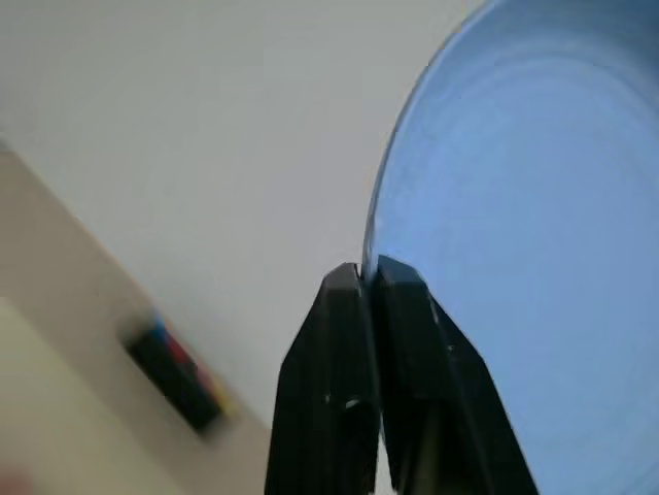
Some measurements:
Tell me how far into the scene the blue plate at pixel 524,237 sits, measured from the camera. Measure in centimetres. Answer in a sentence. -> The depth of the blue plate at pixel 524,237 is 12.6 centimeters.
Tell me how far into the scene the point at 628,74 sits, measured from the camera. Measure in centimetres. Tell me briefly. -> The depth of the point at 628,74 is 14.4 centimeters.
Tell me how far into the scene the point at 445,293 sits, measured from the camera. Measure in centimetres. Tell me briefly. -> The depth of the point at 445,293 is 11.7 centimeters.
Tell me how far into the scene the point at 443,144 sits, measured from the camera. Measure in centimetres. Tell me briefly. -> The depth of the point at 443,144 is 11.8 centimeters.
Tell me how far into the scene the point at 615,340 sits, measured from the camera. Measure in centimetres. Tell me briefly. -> The depth of the point at 615,340 is 14.0 centimeters.
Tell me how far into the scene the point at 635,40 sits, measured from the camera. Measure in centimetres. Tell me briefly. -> The depth of the point at 635,40 is 14.1 centimeters.
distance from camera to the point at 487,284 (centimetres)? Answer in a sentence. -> The distance between the camera and the point at 487,284 comes out to 12.0 centimeters.
